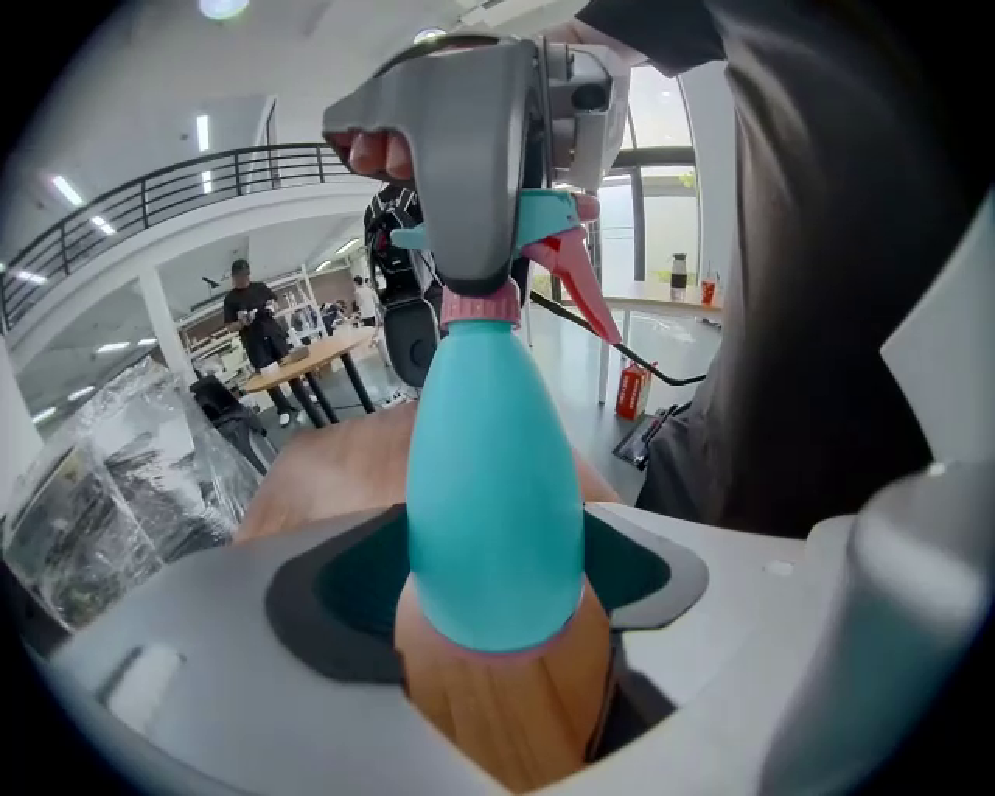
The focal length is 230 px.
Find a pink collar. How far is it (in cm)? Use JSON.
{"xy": [479, 307], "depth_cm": 9.6}
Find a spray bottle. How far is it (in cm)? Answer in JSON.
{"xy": [495, 482], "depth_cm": 7.9}
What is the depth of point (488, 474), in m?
0.079
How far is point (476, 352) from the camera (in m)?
0.095
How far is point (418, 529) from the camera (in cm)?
8.6
